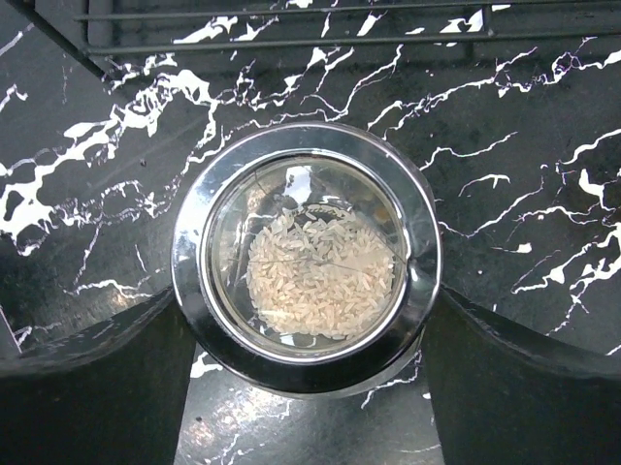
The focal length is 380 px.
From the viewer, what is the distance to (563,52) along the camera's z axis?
202 mm

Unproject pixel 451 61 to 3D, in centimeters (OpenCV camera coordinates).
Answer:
(7.4, -9.5, 20.4)

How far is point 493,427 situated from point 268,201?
8.5 centimetres

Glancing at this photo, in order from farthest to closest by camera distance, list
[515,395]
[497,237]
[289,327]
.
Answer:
1. [497,237]
2. [289,327]
3. [515,395]

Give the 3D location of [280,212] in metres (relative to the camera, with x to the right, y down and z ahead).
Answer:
(-0.011, -0.008, 0.120)

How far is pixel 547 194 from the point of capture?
0.196 metres

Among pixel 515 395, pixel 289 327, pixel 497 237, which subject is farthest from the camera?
pixel 497 237

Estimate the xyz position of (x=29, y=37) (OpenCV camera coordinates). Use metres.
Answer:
(-0.164, -0.115, 0.216)

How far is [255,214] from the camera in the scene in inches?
4.75

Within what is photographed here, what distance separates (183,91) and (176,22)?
0.041 meters

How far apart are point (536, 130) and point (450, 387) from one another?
6.12 inches

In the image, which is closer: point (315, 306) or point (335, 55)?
point (315, 306)

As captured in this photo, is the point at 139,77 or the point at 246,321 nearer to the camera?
the point at 246,321

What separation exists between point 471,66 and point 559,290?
126 millimetres

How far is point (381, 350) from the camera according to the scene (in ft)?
0.367

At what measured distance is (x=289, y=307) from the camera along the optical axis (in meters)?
0.118

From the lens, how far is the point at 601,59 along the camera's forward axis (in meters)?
0.201

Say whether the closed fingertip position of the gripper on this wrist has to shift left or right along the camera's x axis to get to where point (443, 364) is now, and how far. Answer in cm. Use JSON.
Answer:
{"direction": "right", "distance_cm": 4.1}

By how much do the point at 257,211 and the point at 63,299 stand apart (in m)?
0.149

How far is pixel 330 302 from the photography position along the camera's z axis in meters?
0.117

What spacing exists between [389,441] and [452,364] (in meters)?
0.105

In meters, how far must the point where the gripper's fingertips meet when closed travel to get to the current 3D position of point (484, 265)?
0.100

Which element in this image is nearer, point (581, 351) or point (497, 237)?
point (581, 351)

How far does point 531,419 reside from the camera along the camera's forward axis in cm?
6.9

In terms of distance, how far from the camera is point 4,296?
0.204 m

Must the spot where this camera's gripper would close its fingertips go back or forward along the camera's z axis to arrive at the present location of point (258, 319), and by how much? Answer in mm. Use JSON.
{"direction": "back", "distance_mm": 31}

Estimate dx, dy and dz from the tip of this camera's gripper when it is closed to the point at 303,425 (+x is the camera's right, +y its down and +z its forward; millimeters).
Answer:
(-4, 76, 42)
